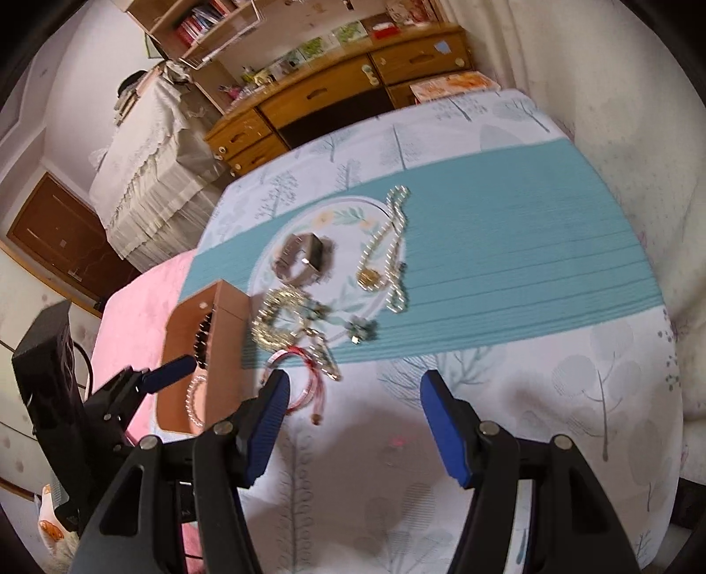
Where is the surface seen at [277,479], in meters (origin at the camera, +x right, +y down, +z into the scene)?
(-0.070, 0.160, 0.202)

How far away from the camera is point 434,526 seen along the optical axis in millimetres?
136

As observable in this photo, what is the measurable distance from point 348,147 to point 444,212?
236 mm

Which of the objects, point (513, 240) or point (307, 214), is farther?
point (307, 214)

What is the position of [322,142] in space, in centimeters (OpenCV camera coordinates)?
(-5.9, -30.1, 43.8)

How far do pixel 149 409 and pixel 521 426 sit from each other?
32.94 inches

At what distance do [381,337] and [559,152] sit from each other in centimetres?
30.2

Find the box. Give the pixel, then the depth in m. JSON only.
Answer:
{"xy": [225, 336], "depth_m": 0.271}

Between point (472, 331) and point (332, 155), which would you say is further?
point (332, 155)

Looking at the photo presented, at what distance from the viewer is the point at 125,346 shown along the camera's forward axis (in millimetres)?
830

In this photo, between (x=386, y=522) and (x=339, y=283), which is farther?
(x=339, y=283)

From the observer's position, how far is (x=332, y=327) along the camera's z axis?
24.8cm

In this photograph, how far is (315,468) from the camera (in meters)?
0.194

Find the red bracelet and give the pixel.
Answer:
(305,380)

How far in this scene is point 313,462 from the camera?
197 mm

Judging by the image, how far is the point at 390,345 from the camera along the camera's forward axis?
21.5 centimetres

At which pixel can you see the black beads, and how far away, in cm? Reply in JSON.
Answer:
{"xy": [203, 340], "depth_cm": 32.2}

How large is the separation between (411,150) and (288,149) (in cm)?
95.4

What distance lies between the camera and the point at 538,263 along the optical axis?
0.184 meters

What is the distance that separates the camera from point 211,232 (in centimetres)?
48.6
